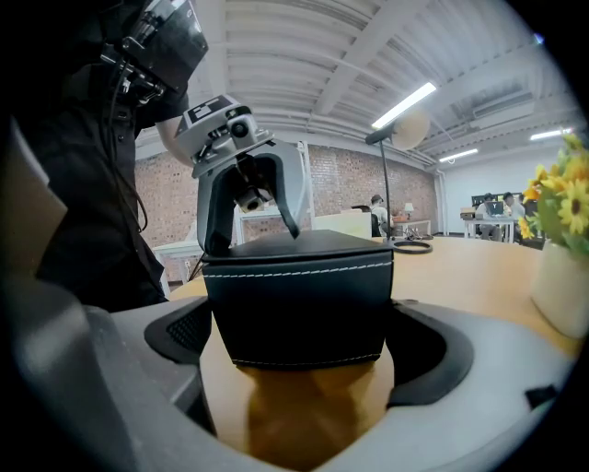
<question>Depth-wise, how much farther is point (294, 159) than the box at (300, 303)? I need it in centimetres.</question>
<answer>The depth of point (294, 159) minus the depth of the box at (300, 303) comes out to 3 cm.</answer>
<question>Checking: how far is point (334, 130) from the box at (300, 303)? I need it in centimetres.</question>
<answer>In the real scene, point (334, 130) and the box at (300, 303) are separated by 291 cm, point to point.</answer>
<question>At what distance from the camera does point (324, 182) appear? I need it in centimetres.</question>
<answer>The scene depth at point (324, 182) is 245 cm.</answer>
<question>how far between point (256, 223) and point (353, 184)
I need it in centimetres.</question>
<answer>The real-world distance between point (256, 223) and point (353, 184) is approximately 203 cm.</answer>
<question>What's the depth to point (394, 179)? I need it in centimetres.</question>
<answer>The image puts point (394, 179) at a depth of 296 cm.</answer>
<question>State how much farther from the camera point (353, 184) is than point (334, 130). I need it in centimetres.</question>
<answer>The distance from the camera to point (353, 184) exceeds that to point (334, 130) by 47 cm.</answer>
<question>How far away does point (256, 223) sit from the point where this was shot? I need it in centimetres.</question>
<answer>The depth of point (256, 223) is 219 cm.</answer>
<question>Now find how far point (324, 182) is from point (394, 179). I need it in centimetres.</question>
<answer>The 3D distance between point (394, 179) and point (324, 182) comes to 205 cm.</answer>
